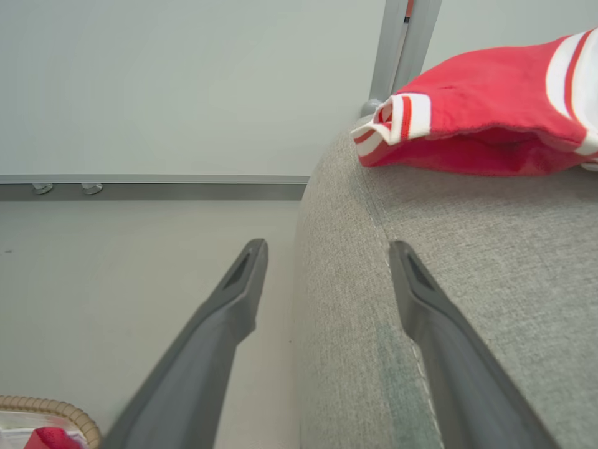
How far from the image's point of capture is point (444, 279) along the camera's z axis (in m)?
0.129

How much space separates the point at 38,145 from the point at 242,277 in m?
0.689

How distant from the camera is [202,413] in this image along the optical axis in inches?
2.45

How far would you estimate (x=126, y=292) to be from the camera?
53.0 centimetres

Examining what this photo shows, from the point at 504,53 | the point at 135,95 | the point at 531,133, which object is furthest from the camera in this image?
the point at 135,95

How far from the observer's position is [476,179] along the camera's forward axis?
162 mm

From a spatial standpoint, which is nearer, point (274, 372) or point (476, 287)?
point (476, 287)

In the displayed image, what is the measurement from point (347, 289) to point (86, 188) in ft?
2.432

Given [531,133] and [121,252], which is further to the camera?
[121,252]

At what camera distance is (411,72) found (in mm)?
507

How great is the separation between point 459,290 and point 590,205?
8.3 cm

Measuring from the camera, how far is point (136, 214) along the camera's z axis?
2.213 ft

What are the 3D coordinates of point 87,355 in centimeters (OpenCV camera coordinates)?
(-31.3, 19.4, 44.7)

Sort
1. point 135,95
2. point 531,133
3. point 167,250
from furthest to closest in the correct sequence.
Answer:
point 167,250 > point 135,95 > point 531,133

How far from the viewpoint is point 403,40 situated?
479mm

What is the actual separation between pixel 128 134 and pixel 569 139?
63.0cm

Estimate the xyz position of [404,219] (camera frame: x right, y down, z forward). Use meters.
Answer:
(0.057, -0.003, 0.163)

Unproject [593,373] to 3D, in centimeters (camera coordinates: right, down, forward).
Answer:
(9.7, 4.8, 8.7)

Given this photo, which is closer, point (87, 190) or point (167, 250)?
point (167, 250)

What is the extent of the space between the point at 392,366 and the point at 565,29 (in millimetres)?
626

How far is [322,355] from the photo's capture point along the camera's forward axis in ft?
0.551

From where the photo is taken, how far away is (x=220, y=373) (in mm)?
73

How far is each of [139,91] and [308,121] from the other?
280mm
